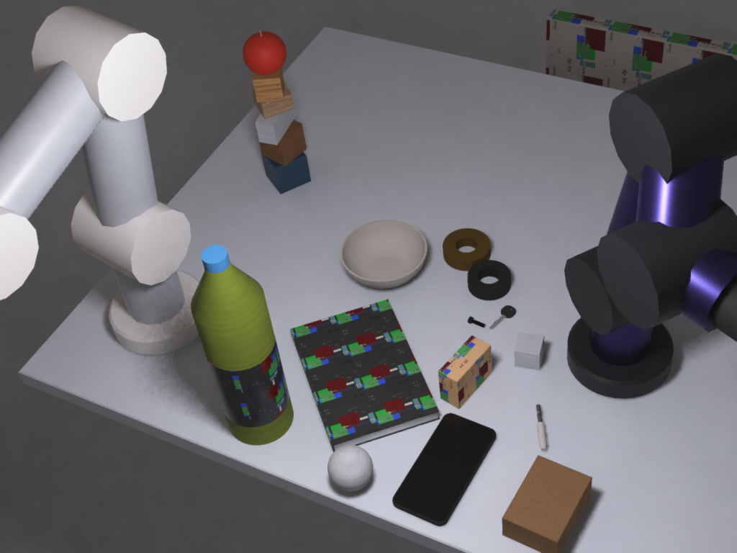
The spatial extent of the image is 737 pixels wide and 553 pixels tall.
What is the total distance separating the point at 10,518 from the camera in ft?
8.181

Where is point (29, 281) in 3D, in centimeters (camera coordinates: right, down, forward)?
(-91.7, 1.3, 301.5)

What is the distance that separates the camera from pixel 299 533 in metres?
2.392

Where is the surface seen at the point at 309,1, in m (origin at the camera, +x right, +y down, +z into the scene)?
(-0.202, -0.947, 3.831)

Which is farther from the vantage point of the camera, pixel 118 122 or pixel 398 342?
pixel 398 342

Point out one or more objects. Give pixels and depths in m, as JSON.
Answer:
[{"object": "block", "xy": [529, 351], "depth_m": 1.471}, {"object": "cube", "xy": [287, 173], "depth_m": 1.764}]

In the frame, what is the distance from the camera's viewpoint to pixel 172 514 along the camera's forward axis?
2.458m

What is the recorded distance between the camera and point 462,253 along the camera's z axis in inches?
64.11

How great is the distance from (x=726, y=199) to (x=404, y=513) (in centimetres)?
71.3

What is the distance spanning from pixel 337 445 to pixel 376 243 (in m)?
0.362

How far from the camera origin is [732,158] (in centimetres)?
173.7

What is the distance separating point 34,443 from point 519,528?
165.6 centimetres

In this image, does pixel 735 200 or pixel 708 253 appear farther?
pixel 735 200

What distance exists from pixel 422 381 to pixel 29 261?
0.527m

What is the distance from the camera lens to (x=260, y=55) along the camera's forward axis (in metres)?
1.606

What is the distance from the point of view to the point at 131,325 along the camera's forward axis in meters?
1.574

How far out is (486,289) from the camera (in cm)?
157.4

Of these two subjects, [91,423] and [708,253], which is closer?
[708,253]
